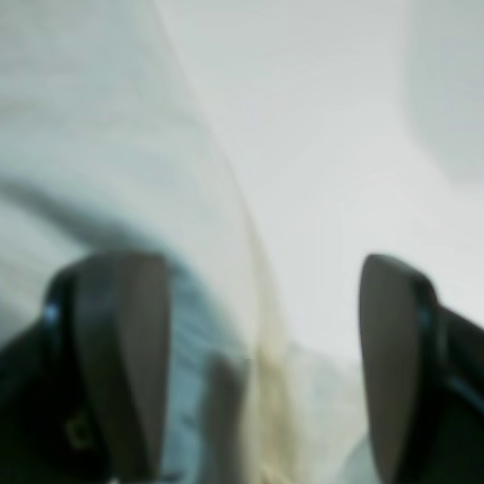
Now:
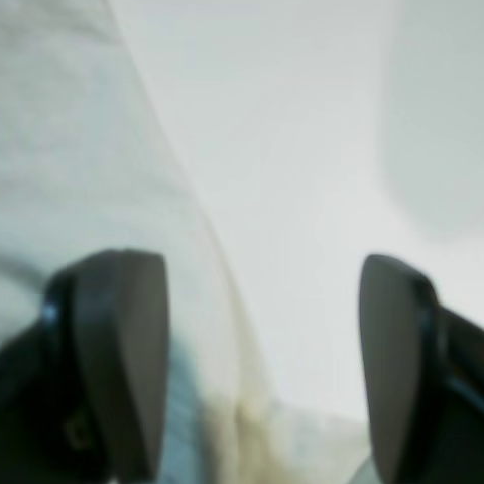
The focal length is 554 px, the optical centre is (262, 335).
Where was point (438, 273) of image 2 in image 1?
[465, 214]
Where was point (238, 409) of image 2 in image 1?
[256, 352]
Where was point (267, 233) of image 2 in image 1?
[287, 166]
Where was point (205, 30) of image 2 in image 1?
out of view
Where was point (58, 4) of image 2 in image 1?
out of view
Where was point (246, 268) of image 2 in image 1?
[264, 203]
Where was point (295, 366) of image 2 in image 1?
[316, 307]
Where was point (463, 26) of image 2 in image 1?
out of view
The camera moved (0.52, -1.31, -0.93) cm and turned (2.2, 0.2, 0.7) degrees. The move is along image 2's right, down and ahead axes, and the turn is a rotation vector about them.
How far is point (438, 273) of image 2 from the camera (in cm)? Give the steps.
Same point in image 1: (465, 214)
Lens distortion: small
With the camera's turn undone = (465, 214) rotated by (-2.2, -0.2, -0.7) degrees = (460, 234)
Disparity in y = 234 - 273 = -39 px
Pixels from centre = 234 - 335 = -101 px
Depth = (focal length × move down - pixels from centre × move ahead) / disparity = (554 × (-1.31) - (-101) × (-0.93)) / (-39) = (-725.74 - 93.93) / (-39) = -819.67 / (-39) = 21.0 cm
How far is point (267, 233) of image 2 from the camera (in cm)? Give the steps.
Same point in image 1: (287, 166)
Lens distortion: small
With the camera's turn undone = (287, 166) rotated by (-2.2, -0.2, -0.7) degrees = (283, 189)
Disparity in y = 189 - 233 = -44 px
Pixels from centre = 189 - 335 = -146 px
Depth = (focal length × move down - pixels from centre × move ahead) / disparity = (554 × (-1.31) - (-146) × (-0.93)) / (-44) = (-725.74 - 135.78) / (-44) = -861.52 / (-44) = 19.6 cm
